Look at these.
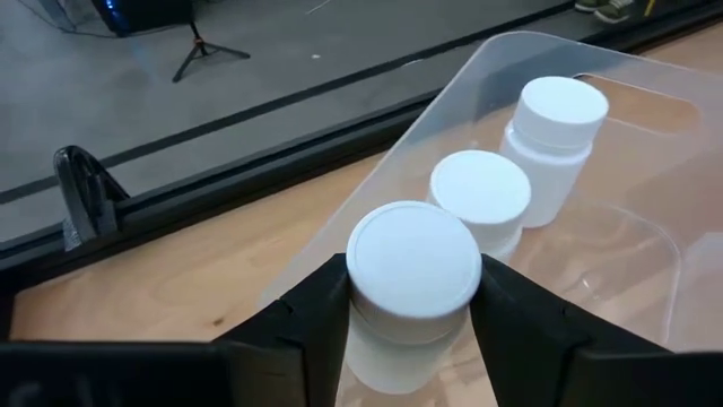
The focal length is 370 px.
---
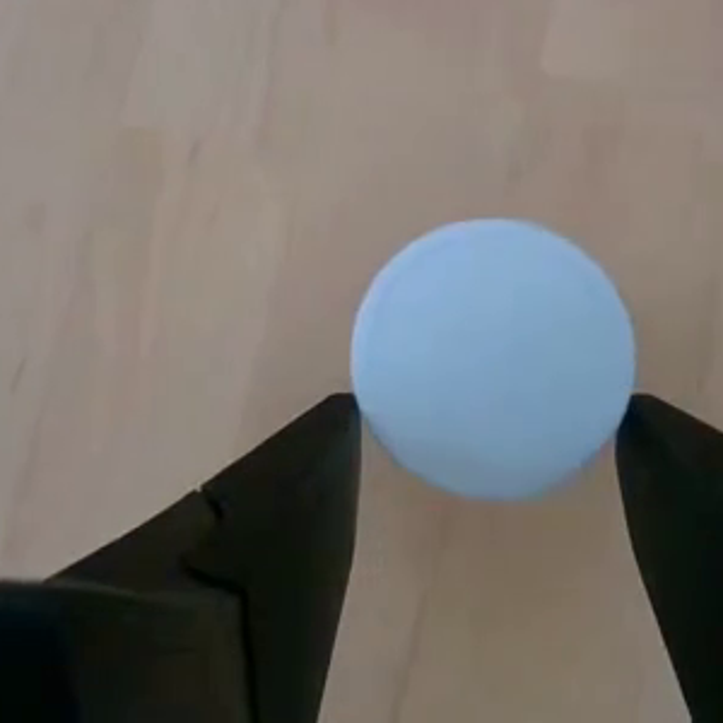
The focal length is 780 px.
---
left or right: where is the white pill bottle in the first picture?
right
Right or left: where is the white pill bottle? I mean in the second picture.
right
